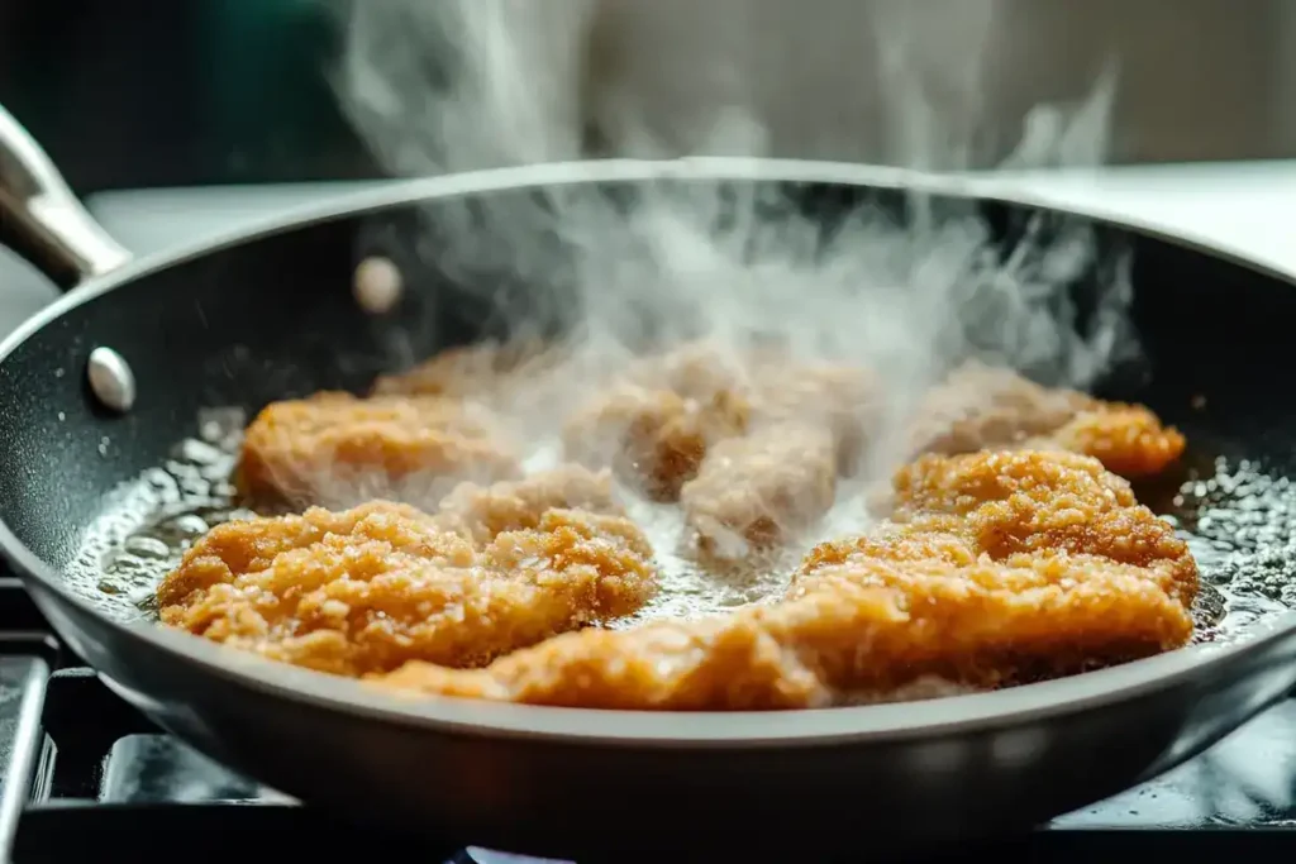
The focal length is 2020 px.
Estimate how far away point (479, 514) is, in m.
0.452
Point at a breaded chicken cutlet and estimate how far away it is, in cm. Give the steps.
Location: (895, 606)
Opposite edges: (376, 685), (1180, 542)
Size in the image = √((1180 - 376)² + (685 - 542)²) = 817 px
Real size ≈ 15.0 cm
Depth = focal length × real size / size in the image = 2020 × 15.0 / 817 = 37.1 cm
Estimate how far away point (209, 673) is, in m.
0.328
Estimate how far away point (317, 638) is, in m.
0.376
